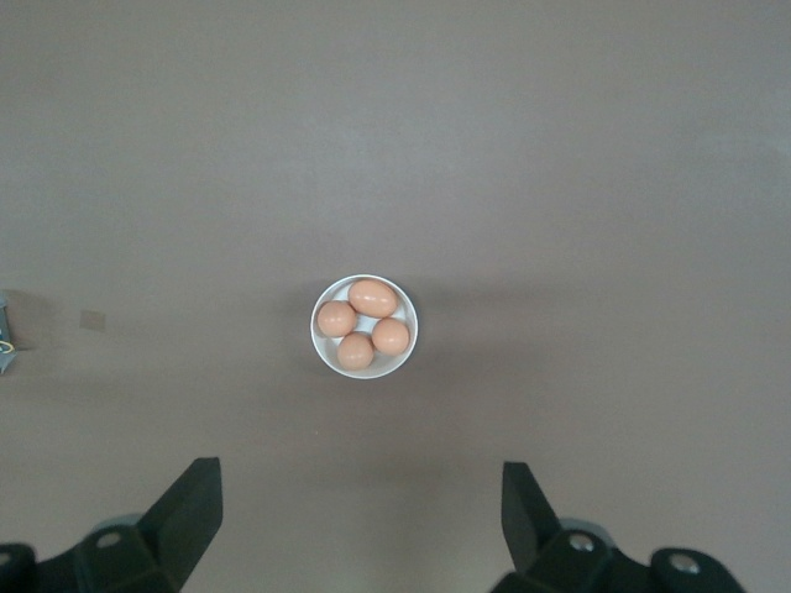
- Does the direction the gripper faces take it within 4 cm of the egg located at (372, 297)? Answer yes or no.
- yes
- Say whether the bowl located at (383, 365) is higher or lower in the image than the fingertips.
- higher
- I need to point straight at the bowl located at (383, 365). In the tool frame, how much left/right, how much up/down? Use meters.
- 0.003 m to the left and 0.061 m down
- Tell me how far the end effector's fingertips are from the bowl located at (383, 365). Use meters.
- approx. 0.385 m
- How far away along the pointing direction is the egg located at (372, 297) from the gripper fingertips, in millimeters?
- approx. 372 mm
